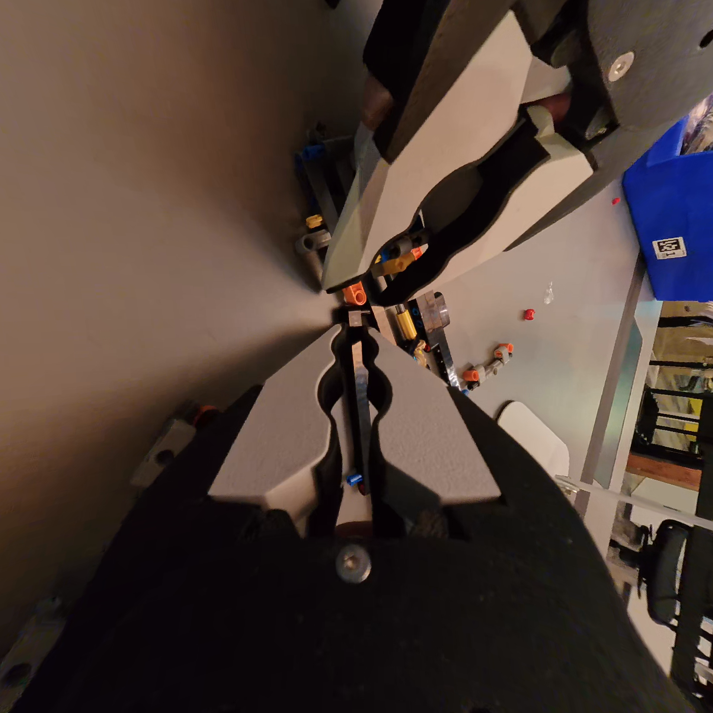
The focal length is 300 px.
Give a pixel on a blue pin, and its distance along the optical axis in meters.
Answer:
(353, 479), 0.162 meters

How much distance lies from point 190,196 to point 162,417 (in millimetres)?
85

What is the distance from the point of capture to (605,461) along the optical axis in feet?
1.383

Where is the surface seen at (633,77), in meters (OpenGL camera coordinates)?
(0.077, 0.078, -0.084)

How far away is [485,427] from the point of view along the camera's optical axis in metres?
0.080

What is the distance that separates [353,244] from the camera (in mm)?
117

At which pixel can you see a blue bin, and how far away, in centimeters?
[675, 216], 38.7 centimeters

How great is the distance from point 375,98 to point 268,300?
0.083 meters

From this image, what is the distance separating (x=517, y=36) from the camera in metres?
0.073

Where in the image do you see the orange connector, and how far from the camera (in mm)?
(357, 295), 155 mm

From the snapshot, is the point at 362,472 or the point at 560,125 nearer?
the point at 560,125

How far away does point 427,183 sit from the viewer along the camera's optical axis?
3.92 inches

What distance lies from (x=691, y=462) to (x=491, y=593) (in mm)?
2086

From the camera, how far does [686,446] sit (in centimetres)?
335.1

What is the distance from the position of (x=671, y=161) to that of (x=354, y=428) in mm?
474

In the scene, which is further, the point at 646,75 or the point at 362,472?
the point at 362,472

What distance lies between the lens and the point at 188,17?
0.363ft

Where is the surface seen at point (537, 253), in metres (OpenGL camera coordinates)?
(0.164, 0.094, -0.273)

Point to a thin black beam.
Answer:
(360, 405)

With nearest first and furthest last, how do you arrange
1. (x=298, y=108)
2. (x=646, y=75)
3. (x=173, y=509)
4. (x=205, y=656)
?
(x=205, y=656), (x=173, y=509), (x=646, y=75), (x=298, y=108)

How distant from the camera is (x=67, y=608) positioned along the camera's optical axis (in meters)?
0.100
